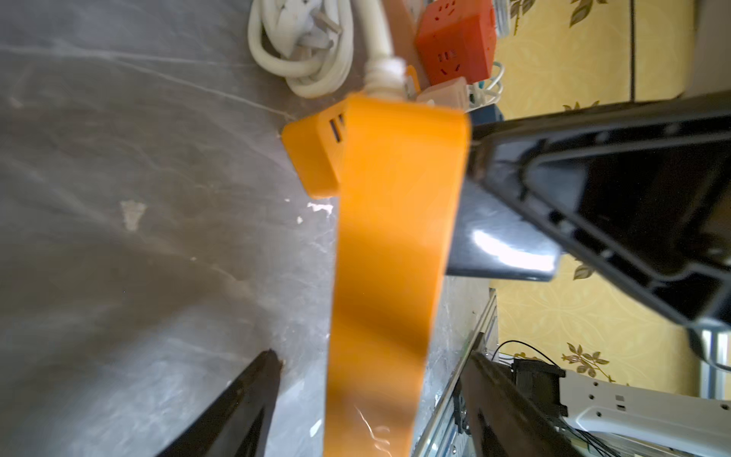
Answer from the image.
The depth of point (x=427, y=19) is 24 cm.
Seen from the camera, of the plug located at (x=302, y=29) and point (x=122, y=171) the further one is the plug located at (x=302, y=29).
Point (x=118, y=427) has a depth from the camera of 9 cm.
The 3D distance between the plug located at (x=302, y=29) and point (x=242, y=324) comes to 14 cm.
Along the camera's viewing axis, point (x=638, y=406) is 34 cm out.
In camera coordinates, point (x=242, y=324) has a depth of 13 cm.
